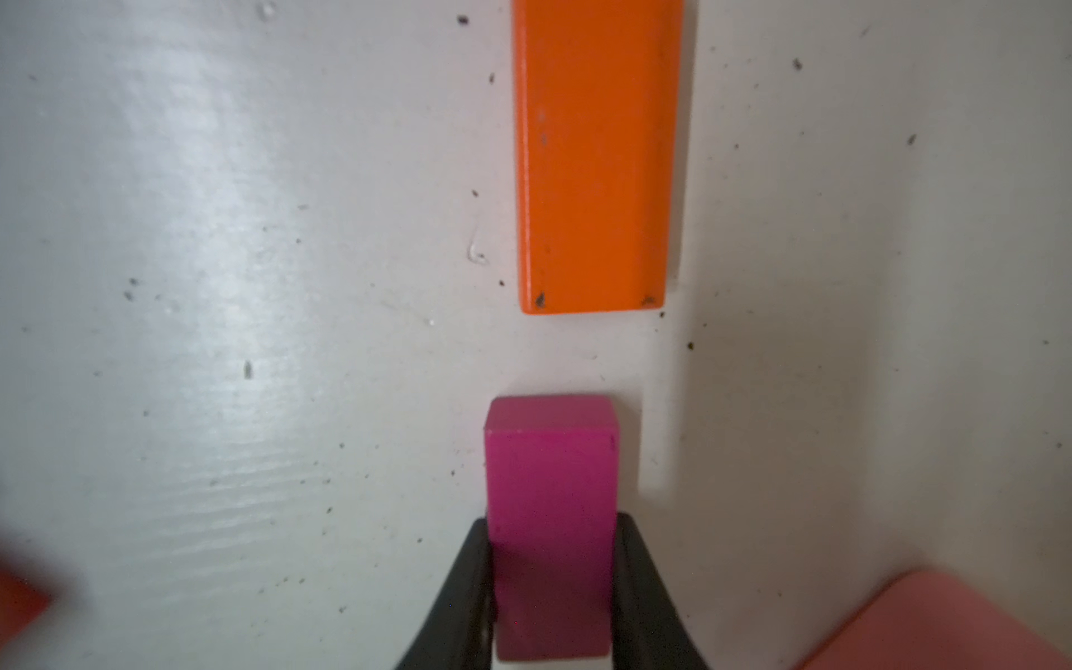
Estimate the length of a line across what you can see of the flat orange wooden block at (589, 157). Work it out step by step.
True size ≈ 3.1 cm
Edge pixels: (516, 157), (674, 157)
Size in the image = 674 - 516 = 158 px
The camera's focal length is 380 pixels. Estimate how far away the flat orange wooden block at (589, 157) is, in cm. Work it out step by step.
Distance from the camera = focal length * true size / size in the image = 380 * 3.1 / 158 = 7.5 cm
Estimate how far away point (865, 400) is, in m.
0.11
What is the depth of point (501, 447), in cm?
7.9
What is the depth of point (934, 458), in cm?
12.5
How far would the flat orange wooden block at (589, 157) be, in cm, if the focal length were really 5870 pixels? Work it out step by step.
Distance from the camera = focal length * true size / size in the image = 5870 * 3.1 / 158 = 115.2 cm
